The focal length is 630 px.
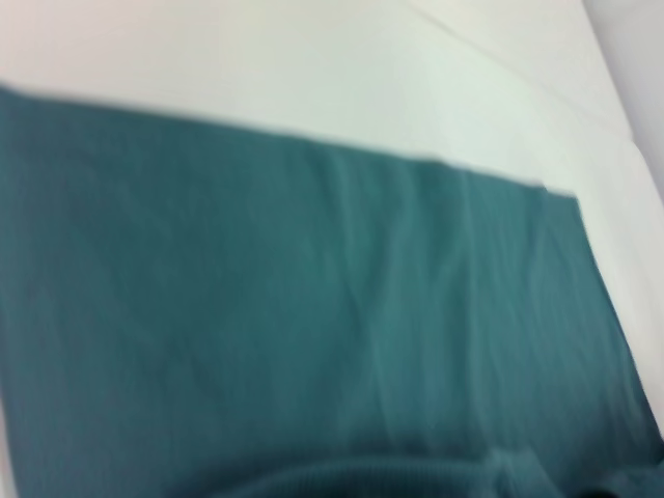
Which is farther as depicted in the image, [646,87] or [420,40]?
[646,87]

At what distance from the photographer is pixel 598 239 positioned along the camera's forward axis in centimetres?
62.9

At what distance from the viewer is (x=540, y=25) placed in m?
0.755

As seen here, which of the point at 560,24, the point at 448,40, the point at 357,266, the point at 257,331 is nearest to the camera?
the point at 257,331

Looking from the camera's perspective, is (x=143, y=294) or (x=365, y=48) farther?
(x=365, y=48)

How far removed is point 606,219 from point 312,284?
0.477 metres

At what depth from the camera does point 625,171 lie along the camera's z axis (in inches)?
31.17

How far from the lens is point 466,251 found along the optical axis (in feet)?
1.359

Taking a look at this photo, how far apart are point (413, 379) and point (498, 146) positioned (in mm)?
274

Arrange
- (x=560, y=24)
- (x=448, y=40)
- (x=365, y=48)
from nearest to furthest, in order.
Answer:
(x=365, y=48) < (x=448, y=40) < (x=560, y=24)

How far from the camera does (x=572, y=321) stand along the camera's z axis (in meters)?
0.504

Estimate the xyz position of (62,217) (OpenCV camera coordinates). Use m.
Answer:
(-0.093, -0.013, 0.227)

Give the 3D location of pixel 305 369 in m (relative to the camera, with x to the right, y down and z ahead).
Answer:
(-0.009, 0.052, 0.284)

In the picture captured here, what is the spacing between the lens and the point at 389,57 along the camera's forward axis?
0.452 meters

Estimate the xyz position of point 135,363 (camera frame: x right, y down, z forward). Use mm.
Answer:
(-68, 40, 228)

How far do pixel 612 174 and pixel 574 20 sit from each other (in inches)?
10.62

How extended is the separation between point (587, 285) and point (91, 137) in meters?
0.450

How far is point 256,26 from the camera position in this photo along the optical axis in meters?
0.353

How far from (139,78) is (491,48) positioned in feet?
1.389

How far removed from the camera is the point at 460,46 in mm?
554

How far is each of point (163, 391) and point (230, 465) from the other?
0.126 feet

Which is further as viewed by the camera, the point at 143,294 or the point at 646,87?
the point at 646,87

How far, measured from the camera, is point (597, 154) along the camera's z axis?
0.734m
